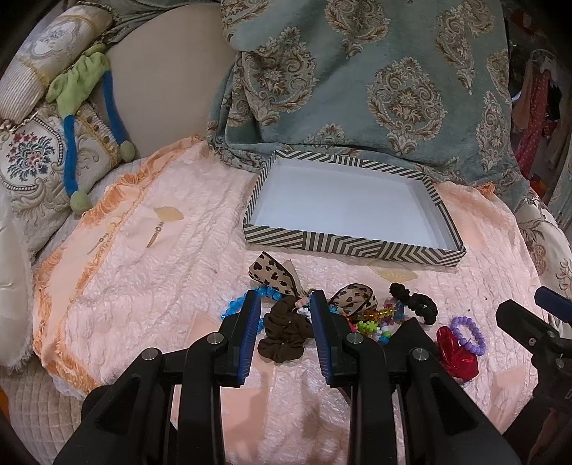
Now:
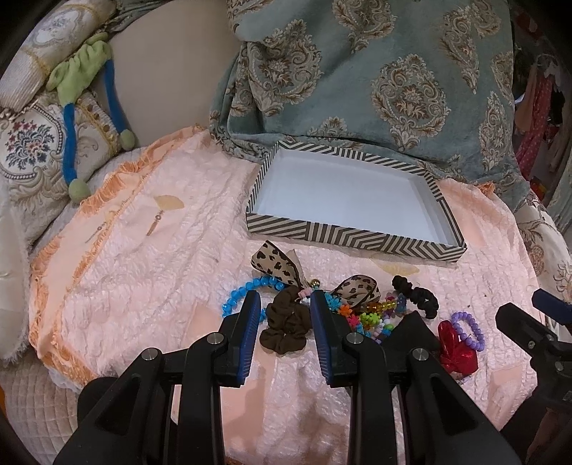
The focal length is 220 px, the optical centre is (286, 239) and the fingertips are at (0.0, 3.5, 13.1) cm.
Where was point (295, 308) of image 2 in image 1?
[292, 317]
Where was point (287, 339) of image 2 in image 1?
[284, 348]
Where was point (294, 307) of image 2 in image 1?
[291, 316]
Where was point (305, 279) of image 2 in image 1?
[302, 289]
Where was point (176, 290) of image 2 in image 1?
[176, 301]
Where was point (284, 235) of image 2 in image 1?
[281, 245]
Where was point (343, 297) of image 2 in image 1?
[339, 306]
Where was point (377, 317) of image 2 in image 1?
[374, 324]
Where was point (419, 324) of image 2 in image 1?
[417, 330]
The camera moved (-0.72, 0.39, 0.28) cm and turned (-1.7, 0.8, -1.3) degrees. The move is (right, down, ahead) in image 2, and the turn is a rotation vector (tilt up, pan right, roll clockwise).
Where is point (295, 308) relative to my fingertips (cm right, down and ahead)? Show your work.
Match in image 1: (292, 317)
Lens distortion: small
With the camera's turn undone = (292, 317) rotated by (1.7, -0.8, 1.3) degrees = (287, 310)
Shift in x = 287 - 295 = -8 px, too small to triangulate
Depth ~ 19.6 cm
Right of the camera ~ 0.8 cm
Down from the camera ~ 6.3 cm
From the fingertips = (right, down, depth) - fingertips = (0.8, 6.3, 19.6) - (0.0, 3.5, 13.1) = (0.8, 2.8, 6.5) cm
If I closed now, would that point be between the fingertips? no
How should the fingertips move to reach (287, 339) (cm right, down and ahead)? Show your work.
Match in image 1: (284, 348)
Lens distortion: small
With the camera's turn undone = (284, 348) rotated by (1.7, -0.8, 1.3) degrees = (279, 340)
Shift in x = 279 - 287 = -8 px, too small to triangulate
Depth ~ 18.5 cm
Right of the camera ~ 0.1 cm
Down from the camera ~ 9.0 cm
From the fingertips = (right, down, depth) - fingertips = (0.1, 9.0, 18.5) - (0.0, 3.5, 13.1) = (0.1, 5.5, 5.4) cm
If I closed now, would that point be between the fingertips? no
